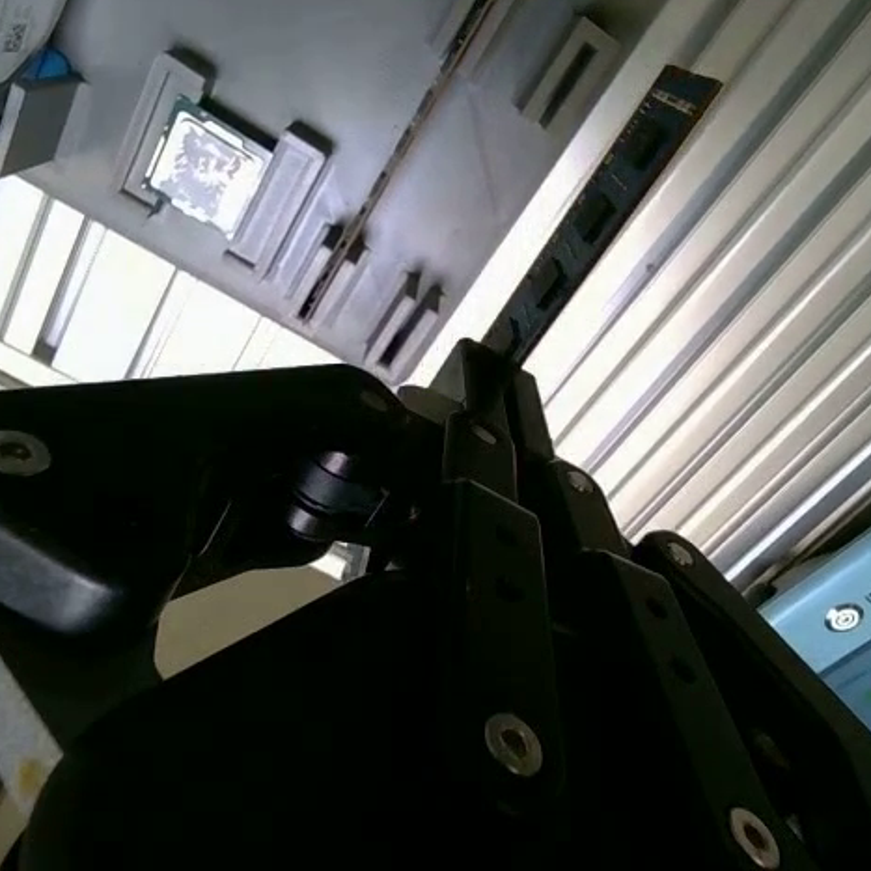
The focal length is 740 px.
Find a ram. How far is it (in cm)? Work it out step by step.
Position in the image: (610, 191)
Edges: (502, 349), (694, 75)
Size in the image = sqrt((694 - 502)^2 + (349 - 75)^2) = 335 px
Actual size: about 6.3 cm
Depth = focal length * actual size / size in the image = 740 * 6.3 / 335 = 13.9 cm
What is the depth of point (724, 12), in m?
0.254
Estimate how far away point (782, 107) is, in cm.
26.9
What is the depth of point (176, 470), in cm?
8.2
